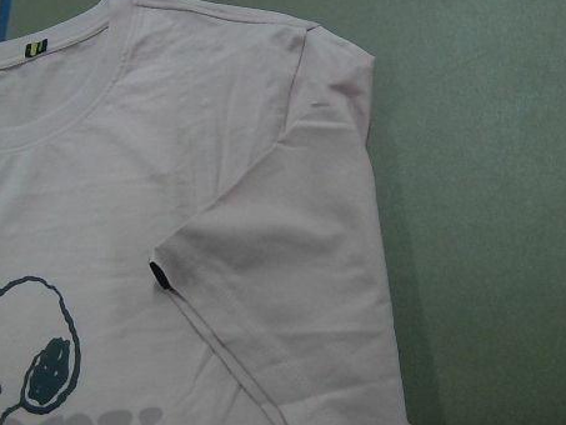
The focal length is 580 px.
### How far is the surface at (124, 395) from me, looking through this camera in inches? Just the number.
11.9

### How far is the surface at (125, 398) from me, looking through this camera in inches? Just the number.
11.9

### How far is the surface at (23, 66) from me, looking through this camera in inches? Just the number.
15.6

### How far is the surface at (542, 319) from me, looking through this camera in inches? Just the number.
10.7

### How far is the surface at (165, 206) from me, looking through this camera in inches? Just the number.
13.2

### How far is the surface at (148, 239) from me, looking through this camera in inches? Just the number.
13.0

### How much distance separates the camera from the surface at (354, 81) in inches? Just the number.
13.1

